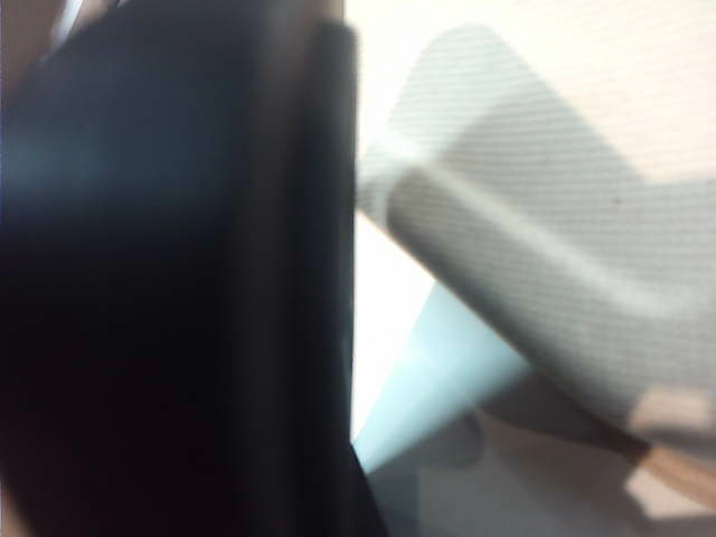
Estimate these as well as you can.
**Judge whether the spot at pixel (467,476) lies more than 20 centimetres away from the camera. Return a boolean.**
False

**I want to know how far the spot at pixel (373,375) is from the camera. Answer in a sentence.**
From the viewpoint of this photo, the spot at pixel (373,375) is 16.9 centimetres away.

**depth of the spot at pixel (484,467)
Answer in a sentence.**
The z-distance from the camera to the spot at pixel (484,467) is 13.3 centimetres.

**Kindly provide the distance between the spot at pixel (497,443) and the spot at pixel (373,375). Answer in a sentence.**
The segment joining the spot at pixel (497,443) and the spot at pixel (373,375) has a length of 4.9 centimetres.

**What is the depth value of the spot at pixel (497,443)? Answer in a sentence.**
Looking through the camera, the spot at pixel (497,443) is about 13.1 centimetres away.

